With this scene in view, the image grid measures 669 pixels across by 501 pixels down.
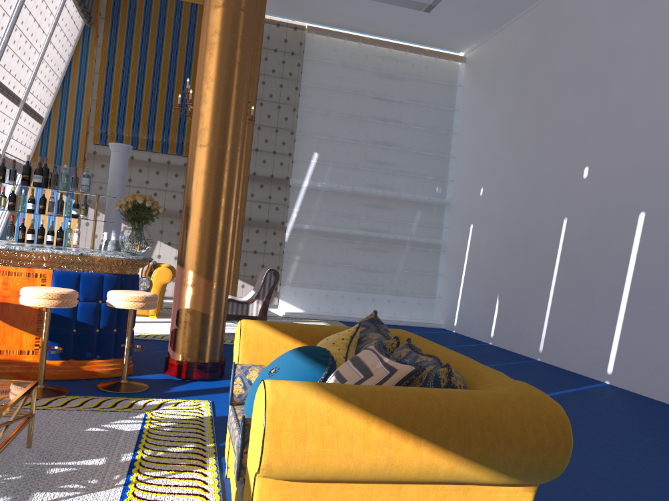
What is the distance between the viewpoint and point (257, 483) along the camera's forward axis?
69.6 inches

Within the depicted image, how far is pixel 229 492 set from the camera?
2.97m

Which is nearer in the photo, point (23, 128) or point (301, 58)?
point (23, 128)

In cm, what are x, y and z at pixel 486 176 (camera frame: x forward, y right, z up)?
(1108, 286, 140)

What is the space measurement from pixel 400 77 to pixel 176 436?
1002 centimetres

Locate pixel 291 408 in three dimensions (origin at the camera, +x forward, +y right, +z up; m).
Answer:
(1.68, -0.12, -0.45)

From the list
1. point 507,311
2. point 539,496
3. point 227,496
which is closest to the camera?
point 227,496

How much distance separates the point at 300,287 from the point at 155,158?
3.71m

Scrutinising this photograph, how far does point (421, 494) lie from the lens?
1.87 meters

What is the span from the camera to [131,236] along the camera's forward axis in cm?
517

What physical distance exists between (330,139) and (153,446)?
9.11 meters

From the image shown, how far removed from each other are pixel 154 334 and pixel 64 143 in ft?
16.9

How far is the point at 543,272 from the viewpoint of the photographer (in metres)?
8.95

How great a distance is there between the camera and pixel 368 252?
39.7ft

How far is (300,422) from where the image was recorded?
5.47ft

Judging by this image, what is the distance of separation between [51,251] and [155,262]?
5.15 m

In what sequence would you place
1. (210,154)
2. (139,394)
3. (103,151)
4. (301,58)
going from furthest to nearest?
(301,58) → (103,151) → (210,154) → (139,394)

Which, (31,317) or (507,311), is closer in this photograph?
(31,317)

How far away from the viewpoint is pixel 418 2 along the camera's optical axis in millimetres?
10739

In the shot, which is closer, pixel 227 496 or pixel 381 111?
pixel 227 496

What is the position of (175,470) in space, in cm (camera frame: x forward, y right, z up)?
(316, -85, -117)

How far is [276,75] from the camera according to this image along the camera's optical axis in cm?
1180

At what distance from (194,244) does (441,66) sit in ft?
28.9
